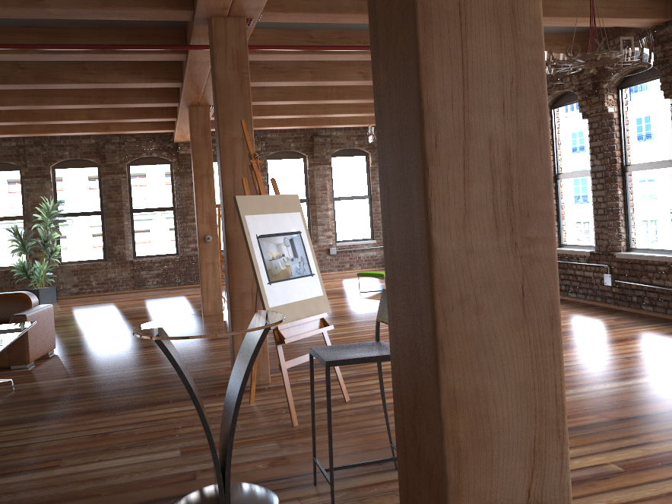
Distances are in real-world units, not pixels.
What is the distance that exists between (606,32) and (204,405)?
3.97 metres

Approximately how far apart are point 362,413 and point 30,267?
34.4 feet

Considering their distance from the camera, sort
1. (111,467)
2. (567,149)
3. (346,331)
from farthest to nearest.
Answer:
(567,149)
(346,331)
(111,467)

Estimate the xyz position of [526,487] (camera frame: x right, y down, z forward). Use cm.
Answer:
(39, 49, 141)

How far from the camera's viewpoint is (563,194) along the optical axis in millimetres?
9365

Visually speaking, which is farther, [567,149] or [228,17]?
[567,149]

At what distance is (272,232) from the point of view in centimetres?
486

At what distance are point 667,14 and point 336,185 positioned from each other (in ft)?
31.4

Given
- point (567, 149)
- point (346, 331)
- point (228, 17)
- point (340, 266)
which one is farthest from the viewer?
point (340, 266)

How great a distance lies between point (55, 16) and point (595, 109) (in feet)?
20.2

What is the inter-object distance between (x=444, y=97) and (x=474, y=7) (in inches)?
7.8

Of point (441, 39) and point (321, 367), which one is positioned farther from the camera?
point (321, 367)

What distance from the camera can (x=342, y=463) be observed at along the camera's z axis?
3.83 m

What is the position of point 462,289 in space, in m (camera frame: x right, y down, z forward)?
(0.26, 0.07, 1.36)

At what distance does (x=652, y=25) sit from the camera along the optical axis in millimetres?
6799

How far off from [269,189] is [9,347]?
8619mm

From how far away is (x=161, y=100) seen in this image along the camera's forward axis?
9.64 metres

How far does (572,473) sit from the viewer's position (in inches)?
136

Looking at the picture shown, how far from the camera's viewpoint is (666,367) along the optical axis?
534 centimetres

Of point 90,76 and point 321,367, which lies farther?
point 90,76

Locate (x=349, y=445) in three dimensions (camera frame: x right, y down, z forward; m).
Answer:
(0.08, 1.16, 4.10)

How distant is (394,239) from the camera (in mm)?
1523

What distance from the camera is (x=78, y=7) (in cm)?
523
